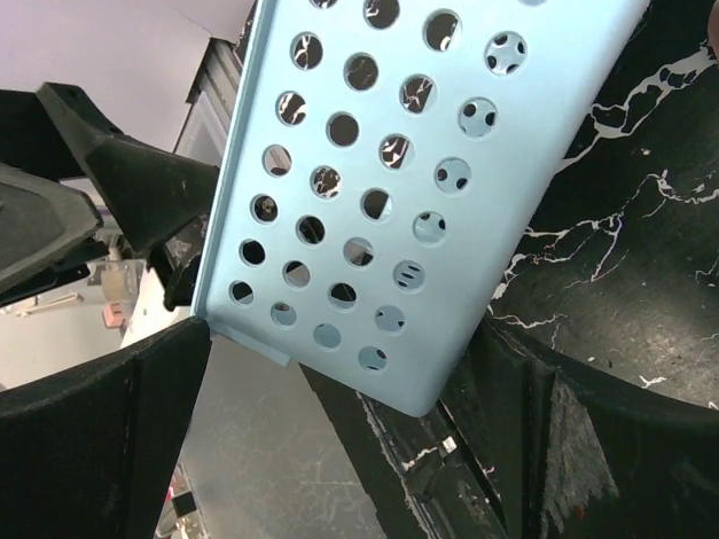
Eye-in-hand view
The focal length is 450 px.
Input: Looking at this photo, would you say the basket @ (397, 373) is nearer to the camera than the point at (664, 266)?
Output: Yes
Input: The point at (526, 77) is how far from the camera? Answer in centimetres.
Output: 10.1
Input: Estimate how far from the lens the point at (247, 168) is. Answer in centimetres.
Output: 13.0
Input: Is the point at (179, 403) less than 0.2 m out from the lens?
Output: Yes
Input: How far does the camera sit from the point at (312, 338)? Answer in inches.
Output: 5.5
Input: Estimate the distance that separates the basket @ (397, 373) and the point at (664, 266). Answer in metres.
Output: 0.182
